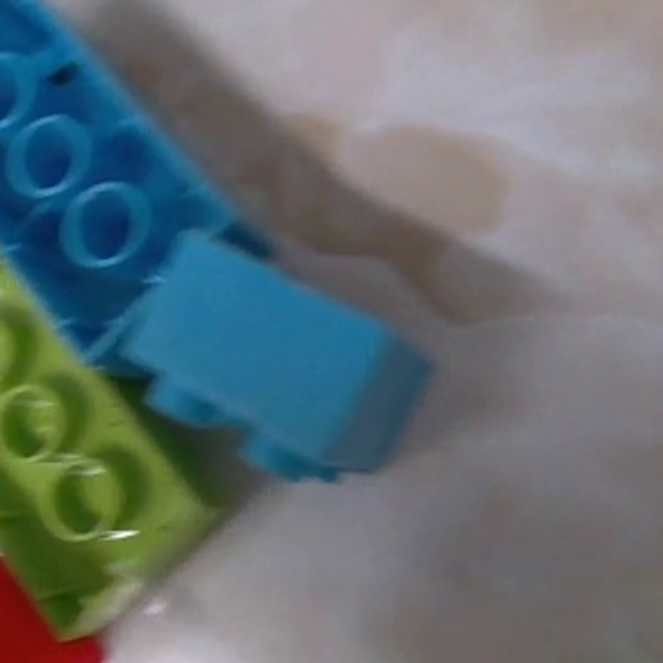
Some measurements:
Interpolating halfway from the short blue brick near (281, 374) toward the long blue brick near (67, 192), is the new point to the left or right of where you started?
Answer: Left
Which side of the frame, right or left, would you cut away to lose the short blue brick near (281, 374) while keeping the long blue brick near (67, 192)?
Answer: Right
